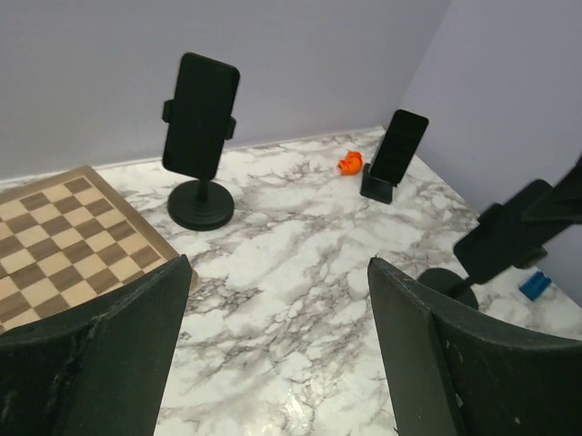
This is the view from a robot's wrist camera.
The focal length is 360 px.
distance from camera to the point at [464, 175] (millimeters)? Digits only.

852

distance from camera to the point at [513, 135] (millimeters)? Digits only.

739

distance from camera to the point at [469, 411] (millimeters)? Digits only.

68

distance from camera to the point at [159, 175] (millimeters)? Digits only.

645

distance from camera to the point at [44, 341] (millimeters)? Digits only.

65

